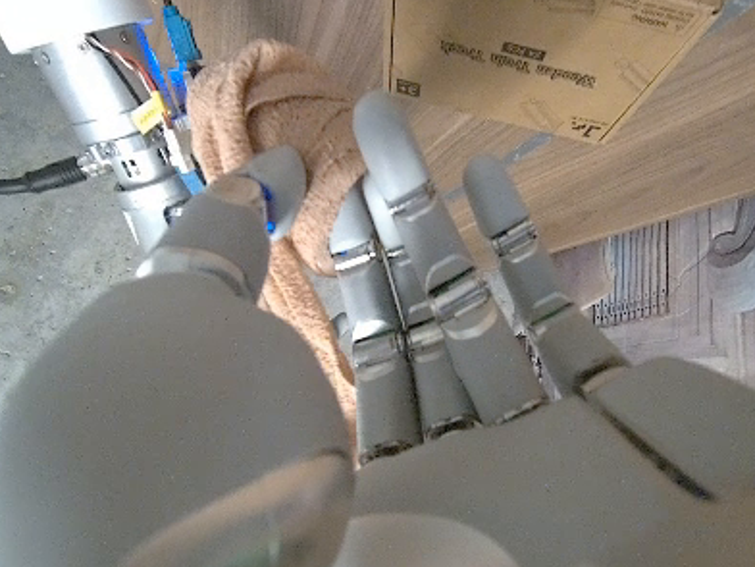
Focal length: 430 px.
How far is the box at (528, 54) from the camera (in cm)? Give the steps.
True size: about 20.6 cm
Endpoints: (388, 54), (680, 54)
Apparent size = 680 - 388 = 292 px
Depth = focal length * true size / apparent size = 430 * 20.6 / 292 = 30.3 cm
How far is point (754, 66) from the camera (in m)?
0.364
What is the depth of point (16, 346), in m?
0.630
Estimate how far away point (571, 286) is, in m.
0.780
